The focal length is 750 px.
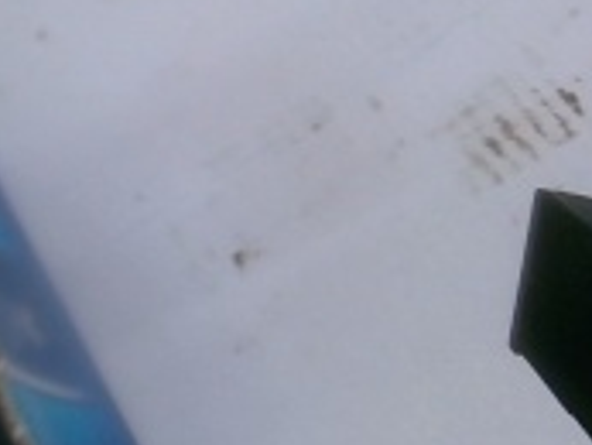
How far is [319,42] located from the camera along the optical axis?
38.2 cm

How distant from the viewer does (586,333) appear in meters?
0.10

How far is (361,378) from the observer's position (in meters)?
0.35

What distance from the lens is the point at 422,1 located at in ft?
1.28

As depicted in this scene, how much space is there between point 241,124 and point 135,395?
141mm

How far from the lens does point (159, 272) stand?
1.154 feet

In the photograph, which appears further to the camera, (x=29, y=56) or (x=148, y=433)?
(x=29, y=56)

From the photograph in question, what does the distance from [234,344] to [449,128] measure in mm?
149

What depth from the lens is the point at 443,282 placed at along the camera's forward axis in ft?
1.20

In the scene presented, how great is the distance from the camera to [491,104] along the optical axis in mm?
384

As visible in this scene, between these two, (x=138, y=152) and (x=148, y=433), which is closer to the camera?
(x=148, y=433)

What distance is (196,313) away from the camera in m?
0.35

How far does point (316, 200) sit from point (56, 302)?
0.13 metres

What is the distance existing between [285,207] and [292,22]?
0.318 ft

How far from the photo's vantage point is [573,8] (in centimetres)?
39.8

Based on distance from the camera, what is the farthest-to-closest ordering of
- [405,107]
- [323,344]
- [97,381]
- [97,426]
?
[405,107] > [323,344] > [97,381] > [97,426]

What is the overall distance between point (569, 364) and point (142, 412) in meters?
0.27

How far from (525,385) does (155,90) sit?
0.22 metres

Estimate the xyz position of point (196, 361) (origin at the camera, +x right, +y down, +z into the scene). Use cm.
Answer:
(-4.7, 6.5, 34.6)

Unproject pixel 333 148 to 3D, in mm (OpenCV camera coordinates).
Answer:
(17, -36, 372)

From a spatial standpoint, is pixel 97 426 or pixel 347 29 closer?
pixel 97 426

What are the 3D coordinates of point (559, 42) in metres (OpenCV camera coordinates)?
(0.129, -0.090, 0.394)

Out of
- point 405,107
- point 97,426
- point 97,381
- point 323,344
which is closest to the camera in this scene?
point 97,426
